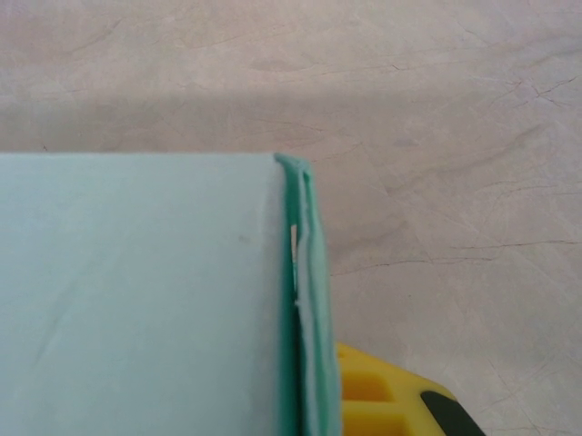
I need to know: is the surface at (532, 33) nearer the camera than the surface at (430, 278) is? no
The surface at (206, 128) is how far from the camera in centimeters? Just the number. 25.8
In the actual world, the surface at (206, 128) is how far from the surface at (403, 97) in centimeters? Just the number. 13.7
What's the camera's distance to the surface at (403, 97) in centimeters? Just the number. 23.1
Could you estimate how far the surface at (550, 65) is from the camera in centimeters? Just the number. 21.7
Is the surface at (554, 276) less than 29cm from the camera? yes
